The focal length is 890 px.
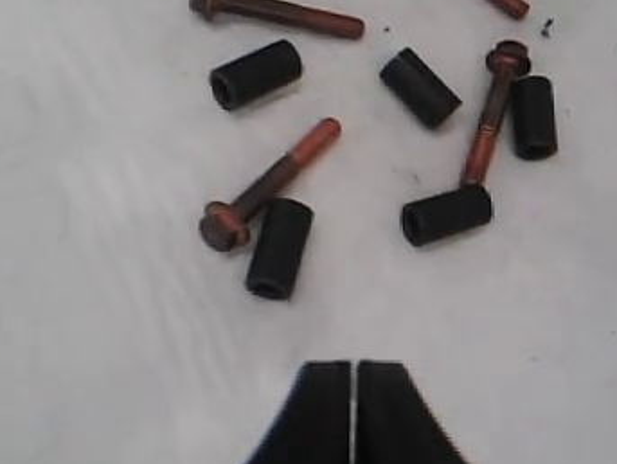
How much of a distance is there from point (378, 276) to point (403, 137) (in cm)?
6.7

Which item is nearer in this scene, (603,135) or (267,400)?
(267,400)

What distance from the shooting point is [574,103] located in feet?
1.346

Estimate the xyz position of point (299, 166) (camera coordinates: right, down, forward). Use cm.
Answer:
(-0.4, -2.6, 34.8)

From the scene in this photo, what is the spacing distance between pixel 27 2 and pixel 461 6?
0.642 ft

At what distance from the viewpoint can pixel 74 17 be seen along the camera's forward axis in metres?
0.366

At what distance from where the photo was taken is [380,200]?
36.3cm

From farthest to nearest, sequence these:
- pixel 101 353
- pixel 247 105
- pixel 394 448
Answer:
pixel 247 105 > pixel 101 353 > pixel 394 448

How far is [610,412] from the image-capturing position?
34.7 centimetres

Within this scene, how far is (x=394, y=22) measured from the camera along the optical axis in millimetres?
405

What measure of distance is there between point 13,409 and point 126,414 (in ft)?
0.117

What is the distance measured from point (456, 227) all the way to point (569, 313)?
0.061m

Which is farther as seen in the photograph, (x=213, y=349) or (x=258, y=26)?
(x=258, y=26)

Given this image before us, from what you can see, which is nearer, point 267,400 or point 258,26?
point 267,400

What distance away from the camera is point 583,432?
34.1 cm

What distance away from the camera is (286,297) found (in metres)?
0.326

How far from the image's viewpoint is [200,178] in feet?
1.143

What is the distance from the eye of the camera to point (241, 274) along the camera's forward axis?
1.101ft

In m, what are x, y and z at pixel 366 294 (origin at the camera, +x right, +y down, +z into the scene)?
(0.022, 0.024, 0.344)

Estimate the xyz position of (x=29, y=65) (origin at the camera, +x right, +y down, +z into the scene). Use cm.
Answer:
(-10.9, -6.5, 35.2)

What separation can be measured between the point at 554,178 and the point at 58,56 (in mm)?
216

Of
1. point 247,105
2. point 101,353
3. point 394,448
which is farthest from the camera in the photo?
point 247,105

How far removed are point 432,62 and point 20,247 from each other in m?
0.196
